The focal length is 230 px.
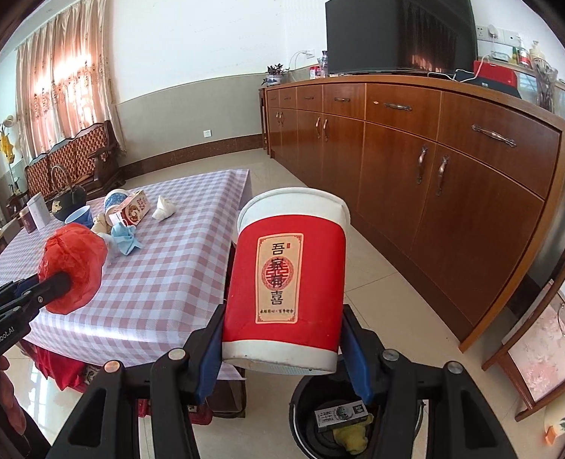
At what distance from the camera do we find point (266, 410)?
471 mm

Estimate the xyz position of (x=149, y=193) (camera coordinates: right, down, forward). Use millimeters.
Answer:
(-368, -106, 564)

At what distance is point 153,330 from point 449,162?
2.549 ft

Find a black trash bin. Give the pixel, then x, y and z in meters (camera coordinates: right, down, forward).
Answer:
(306, 427), at (0.061, 0.490, 0.419)

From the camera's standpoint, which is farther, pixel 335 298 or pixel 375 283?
pixel 375 283

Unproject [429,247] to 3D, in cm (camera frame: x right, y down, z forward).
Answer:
(50.9, 5.2, 68.3)

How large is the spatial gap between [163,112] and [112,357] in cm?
274.8

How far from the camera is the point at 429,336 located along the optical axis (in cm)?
61.1

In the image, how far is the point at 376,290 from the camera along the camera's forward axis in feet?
2.673

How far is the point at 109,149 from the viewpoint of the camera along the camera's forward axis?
6.323 feet

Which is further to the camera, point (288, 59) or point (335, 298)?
point (288, 59)

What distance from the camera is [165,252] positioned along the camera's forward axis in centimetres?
32.8

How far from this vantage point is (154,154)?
240.3 centimetres

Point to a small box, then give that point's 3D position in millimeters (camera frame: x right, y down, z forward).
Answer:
(340, 414), at (143, 442, 415)

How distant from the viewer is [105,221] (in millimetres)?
397

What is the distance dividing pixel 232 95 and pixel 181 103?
1.925ft

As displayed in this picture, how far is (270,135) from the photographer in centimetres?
221.8

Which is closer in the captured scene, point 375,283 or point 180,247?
point 180,247

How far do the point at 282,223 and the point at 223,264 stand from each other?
0.262 metres
